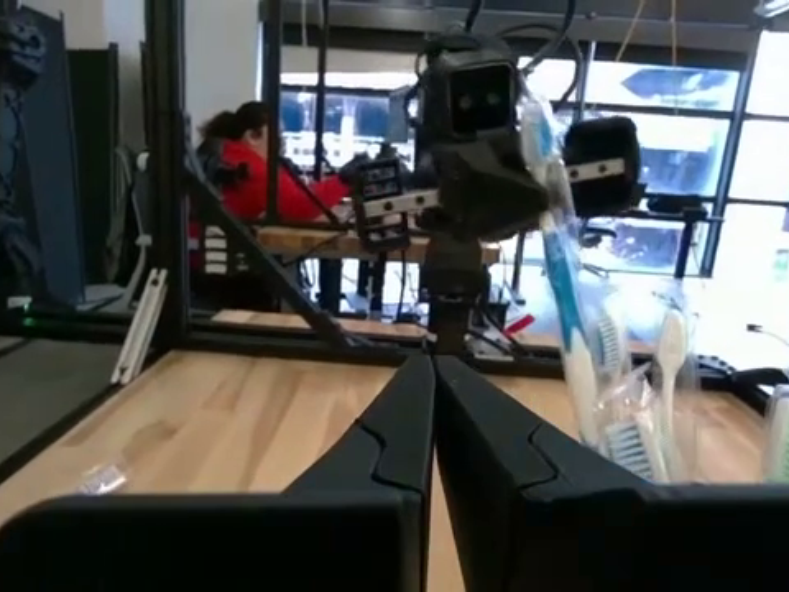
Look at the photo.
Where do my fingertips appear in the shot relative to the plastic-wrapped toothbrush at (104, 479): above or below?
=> Above
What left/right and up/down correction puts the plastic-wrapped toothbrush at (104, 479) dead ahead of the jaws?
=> Left by 0.240 m, then down by 0.234 m
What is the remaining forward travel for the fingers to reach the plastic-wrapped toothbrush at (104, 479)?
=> Approximately 0.248 m
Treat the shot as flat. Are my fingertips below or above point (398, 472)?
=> Above
